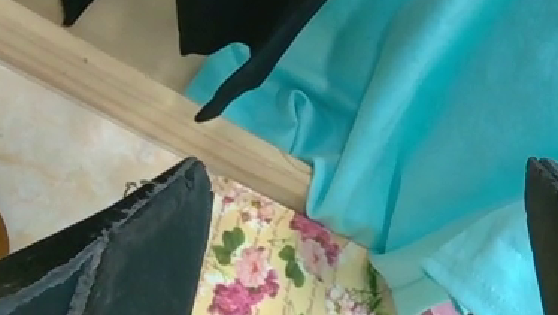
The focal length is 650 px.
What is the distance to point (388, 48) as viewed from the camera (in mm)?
521

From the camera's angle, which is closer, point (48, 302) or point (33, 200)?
point (48, 302)

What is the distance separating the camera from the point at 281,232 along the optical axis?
0.572 metres

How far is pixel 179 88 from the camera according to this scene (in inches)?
22.41

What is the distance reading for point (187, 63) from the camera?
23.02 inches

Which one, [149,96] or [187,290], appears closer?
[187,290]

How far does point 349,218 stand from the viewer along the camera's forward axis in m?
0.549

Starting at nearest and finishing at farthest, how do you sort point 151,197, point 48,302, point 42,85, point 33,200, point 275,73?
point 48,302
point 151,197
point 33,200
point 42,85
point 275,73

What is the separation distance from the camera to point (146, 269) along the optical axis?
0.112 m

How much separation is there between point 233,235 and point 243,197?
3.3 cm

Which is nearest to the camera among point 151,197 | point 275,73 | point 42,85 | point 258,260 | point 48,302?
point 48,302

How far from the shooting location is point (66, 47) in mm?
473

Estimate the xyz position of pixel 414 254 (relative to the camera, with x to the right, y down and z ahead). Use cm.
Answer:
(10.3, 7.3, 48.9)

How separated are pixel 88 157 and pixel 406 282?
0.871 feet

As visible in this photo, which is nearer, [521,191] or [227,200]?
[521,191]

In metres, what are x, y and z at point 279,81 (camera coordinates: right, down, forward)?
(0.002, -0.071, 0.600)

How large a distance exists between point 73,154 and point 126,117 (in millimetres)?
47

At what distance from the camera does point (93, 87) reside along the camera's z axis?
49.8cm

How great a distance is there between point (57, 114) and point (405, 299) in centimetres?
31.0

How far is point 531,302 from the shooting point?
31.5 cm

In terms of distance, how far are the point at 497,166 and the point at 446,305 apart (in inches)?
10.02

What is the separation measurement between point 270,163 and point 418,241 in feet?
0.448

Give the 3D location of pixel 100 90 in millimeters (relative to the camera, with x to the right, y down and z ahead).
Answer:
(-131, -51, 499)
